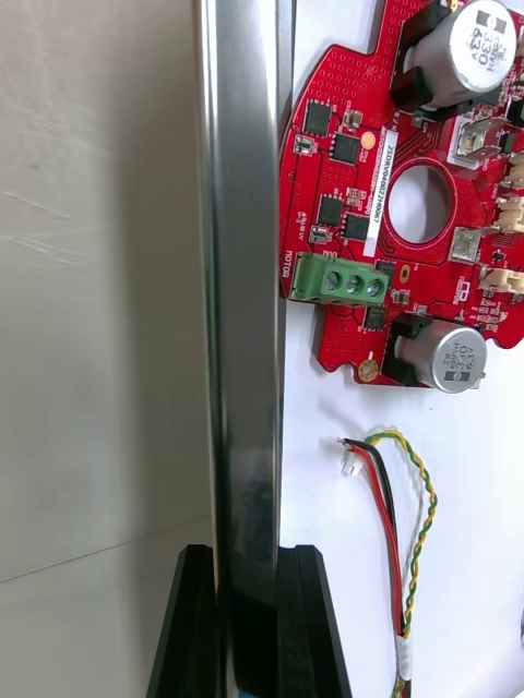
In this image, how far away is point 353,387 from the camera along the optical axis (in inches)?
5.72

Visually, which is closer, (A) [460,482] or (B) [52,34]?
(B) [52,34]

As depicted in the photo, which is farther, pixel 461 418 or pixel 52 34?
pixel 461 418

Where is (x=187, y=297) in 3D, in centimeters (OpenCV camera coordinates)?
(-1.8, -1.4, 12.0)

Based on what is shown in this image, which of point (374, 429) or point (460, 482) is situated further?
point (460, 482)

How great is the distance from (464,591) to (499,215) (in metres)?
0.17

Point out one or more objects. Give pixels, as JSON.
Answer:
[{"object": "metal tray", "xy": [242, 273]}]

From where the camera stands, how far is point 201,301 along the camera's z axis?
122 millimetres

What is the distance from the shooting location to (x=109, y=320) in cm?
11.4

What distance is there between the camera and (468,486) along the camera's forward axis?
0.18 m

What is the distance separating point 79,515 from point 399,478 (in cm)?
11.3

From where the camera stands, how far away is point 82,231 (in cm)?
10.7

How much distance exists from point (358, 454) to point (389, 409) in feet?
0.06

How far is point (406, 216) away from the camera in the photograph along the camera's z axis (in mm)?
134

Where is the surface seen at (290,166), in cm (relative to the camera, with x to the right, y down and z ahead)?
(1.0, -4.9, 11.4)

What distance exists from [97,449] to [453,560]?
0.16m

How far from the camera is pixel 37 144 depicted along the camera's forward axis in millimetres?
99

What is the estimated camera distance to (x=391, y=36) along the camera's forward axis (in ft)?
0.38
